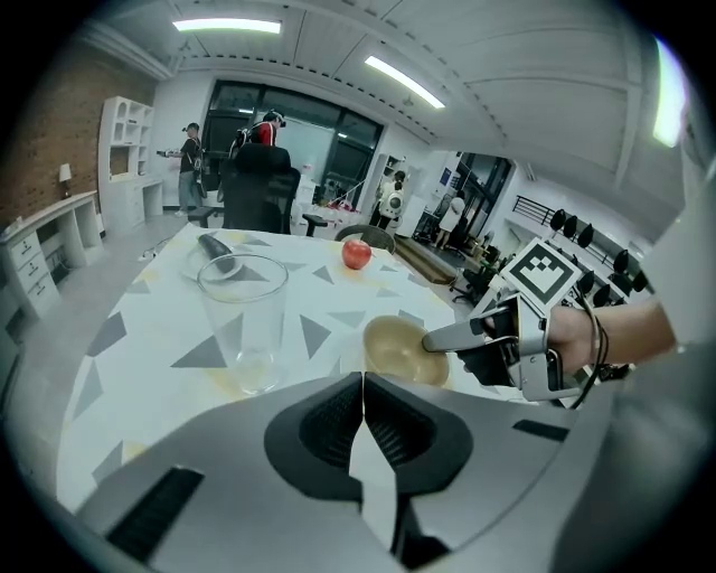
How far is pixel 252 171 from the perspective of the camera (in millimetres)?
801

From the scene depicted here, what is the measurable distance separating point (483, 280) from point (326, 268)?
8.764ft

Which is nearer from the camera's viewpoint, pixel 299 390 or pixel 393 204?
pixel 299 390

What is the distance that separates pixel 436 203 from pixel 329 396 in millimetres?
5222

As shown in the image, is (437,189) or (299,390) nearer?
(299,390)

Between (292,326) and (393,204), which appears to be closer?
(292,326)

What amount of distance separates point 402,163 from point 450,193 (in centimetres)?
221.4

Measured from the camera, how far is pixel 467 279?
7.935 ft

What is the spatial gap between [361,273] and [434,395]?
1.276ft

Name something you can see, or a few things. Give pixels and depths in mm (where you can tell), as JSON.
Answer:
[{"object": "plate", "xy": [197, 262]}, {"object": "glass", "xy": [244, 323]}, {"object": "apple", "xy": [356, 254], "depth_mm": 421}, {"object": "bowl", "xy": [397, 346], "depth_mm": 222}]

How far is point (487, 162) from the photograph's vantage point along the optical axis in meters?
3.980

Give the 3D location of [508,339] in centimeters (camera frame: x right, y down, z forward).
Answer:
(15.4, 5.3, 14.0)

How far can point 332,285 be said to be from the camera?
355 mm

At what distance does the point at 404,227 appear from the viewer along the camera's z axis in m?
3.865

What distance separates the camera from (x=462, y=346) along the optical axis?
16.9cm

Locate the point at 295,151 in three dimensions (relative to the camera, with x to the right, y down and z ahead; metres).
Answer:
(-1.283, -2.723, 2.681)

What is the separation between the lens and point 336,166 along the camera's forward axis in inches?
123.95

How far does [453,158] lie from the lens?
354.2 cm
